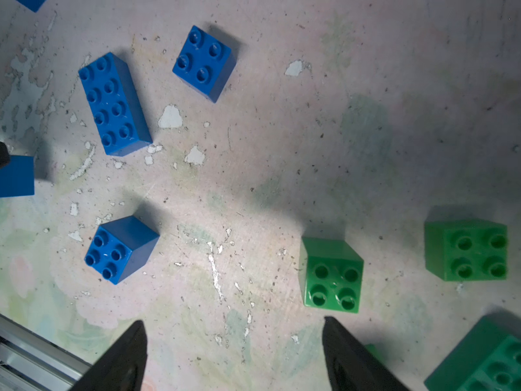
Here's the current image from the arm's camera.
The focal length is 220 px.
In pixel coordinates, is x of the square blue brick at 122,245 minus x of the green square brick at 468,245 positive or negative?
negative
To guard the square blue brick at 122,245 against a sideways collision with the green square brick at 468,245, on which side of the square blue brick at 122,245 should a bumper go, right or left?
right
